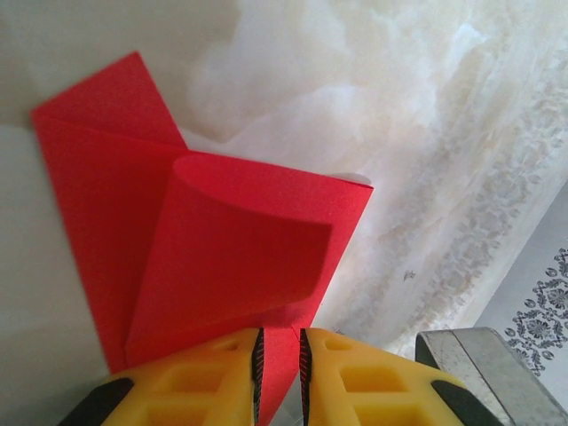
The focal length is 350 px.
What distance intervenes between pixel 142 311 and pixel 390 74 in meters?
0.073

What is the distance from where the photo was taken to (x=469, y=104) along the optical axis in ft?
0.393

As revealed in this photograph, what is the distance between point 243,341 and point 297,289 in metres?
0.021

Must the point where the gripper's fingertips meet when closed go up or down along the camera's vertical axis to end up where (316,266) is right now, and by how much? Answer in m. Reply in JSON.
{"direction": "up", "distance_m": 0.020}

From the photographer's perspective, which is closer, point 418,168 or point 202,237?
point 202,237

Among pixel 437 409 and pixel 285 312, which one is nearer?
pixel 437 409

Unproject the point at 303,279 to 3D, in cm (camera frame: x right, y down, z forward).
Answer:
(0.7, 1.7, 9.4)

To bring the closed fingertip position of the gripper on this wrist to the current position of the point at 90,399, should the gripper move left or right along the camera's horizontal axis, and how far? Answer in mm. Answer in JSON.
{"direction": "left", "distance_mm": 32}

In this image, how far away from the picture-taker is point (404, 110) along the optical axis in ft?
0.303

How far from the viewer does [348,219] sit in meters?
0.097

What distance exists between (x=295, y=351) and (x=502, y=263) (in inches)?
15.26

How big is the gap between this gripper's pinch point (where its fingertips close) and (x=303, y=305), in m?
0.013

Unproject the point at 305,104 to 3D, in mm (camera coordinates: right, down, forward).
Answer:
(5, -21, 67)

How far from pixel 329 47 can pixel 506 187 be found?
21.2 centimetres

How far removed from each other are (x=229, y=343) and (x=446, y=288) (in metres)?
0.216

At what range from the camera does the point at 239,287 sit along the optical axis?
0.076 metres

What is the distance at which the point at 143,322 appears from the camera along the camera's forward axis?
0.064m

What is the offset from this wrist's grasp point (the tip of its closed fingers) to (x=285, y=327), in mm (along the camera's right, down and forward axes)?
(1, -2, 7)

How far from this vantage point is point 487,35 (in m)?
0.104

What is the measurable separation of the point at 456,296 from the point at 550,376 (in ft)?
1.312

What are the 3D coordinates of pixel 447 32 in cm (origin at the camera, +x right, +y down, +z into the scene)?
(4.4, -4.7, 8.9)

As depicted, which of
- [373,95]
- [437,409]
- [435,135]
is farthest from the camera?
[435,135]

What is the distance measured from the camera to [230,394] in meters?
0.060

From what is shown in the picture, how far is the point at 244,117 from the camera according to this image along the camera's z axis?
0.191 ft

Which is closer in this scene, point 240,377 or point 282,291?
point 240,377

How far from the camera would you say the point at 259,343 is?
8.5cm

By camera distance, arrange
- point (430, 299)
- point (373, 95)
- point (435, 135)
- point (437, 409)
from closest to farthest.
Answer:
point (437, 409) → point (373, 95) → point (435, 135) → point (430, 299)
